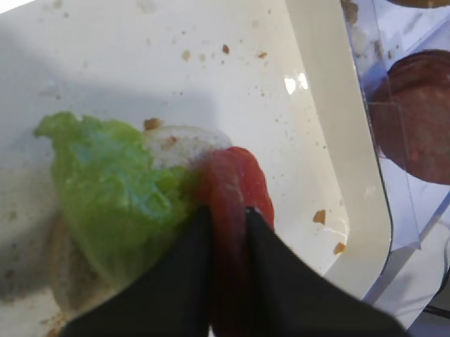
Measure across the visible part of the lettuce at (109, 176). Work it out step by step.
Physical size ~ 4.0 cm
Opposite edges: (70, 229), (143, 133)
Apparent size = sqrt((143 - 70)**2 + (229 - 133)**2) = 121 px
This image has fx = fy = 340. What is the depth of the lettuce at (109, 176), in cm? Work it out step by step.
Distance = focal length * physical size / apparent size = 340 * 4.0 / 121 = 11.2 cm
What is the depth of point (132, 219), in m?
0.103
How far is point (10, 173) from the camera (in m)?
0.108
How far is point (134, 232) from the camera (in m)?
0.103
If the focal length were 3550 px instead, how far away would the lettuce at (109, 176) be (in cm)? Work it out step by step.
Distance = focal length * physical size / apparent size = 3550 * 4.0 / 121 = 117.4 cm
